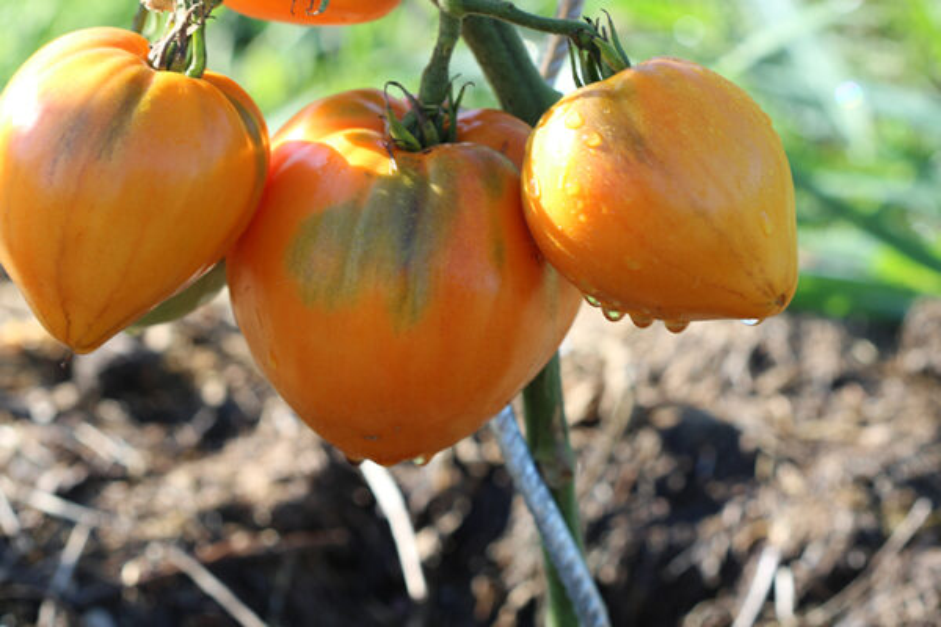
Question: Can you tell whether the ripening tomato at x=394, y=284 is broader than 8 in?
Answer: no

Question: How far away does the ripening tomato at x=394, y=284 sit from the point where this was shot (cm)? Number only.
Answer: 39.4

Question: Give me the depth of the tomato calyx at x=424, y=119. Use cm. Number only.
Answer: 42.5

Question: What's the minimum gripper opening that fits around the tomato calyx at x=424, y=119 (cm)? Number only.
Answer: 2.0

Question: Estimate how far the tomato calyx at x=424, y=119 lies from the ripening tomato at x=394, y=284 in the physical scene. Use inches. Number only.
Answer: 2.1

